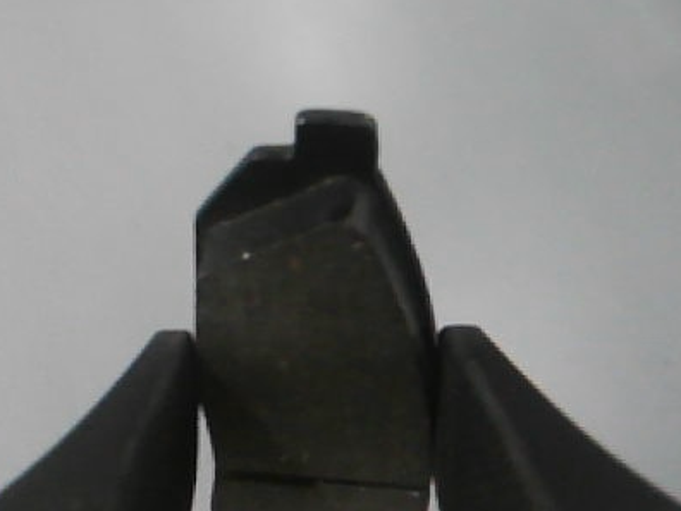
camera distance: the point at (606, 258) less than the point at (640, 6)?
yes
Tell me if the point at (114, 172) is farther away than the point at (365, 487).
yes
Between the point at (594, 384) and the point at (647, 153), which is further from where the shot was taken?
the point at (647, 153)
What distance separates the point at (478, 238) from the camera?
1.36 meters
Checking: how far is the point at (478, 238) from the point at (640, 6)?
0.73 meters
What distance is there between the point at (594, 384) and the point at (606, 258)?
0.23 meters
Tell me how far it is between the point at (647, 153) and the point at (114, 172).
0.93 meters
